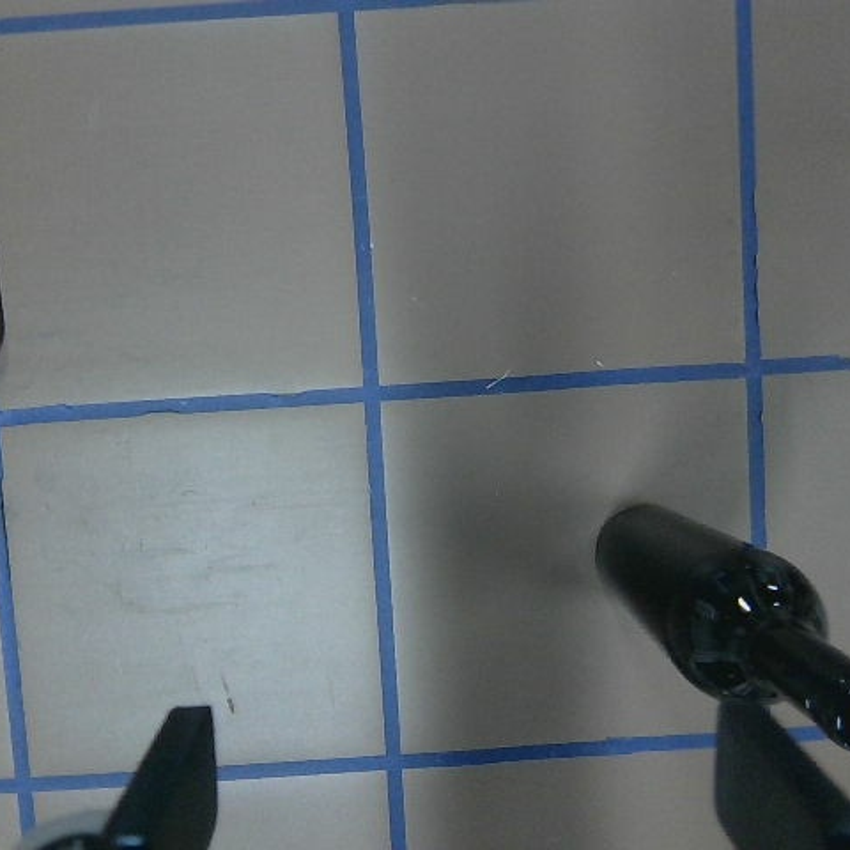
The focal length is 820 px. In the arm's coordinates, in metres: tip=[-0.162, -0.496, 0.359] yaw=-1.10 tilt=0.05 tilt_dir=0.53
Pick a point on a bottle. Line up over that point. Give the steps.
Bottle: at (735, 615)
Where the gripper would land: (418, 488)
Gap right in the image ≈ 0.132 m
Gap up in the image ≈ -0.034 m
Image right, in the arm's axes = (cos(yaw), sin(yaw)) = (cos(-1.10), sin(-1.10)) = (0.454, -0.891)
Image up, in the arm's axes = (-sin(yaw), cos(yaw)) = (0.891, 0.454)
Move = gap right · image right + gap up · image up = 0.132 · (0.454, -0.891) + (-0.034) · (0.891, 0.454) = (0.030, -0.133) m
Target = tip + move = (-0.162, -0.496) + (0.030, -0.133) = (-0.132, -0.629) m
Length of the move = √(0.030² + (-0.133)²) = 0.136 m
Already lined up (within 0.02 m)? 0.136 ≥ 0.02, so no
